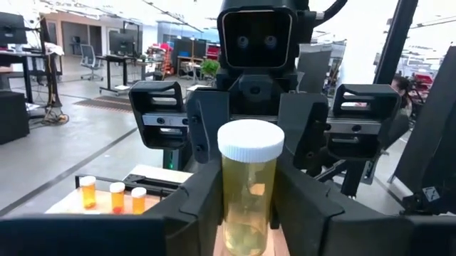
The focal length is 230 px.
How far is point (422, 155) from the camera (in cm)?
240.2
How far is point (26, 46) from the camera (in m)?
3.30
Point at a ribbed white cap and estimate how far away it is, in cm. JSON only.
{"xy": [251, 138], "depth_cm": 9.1}
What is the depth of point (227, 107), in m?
0.16
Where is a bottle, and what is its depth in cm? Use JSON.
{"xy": [87, 180], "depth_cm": 46.4}
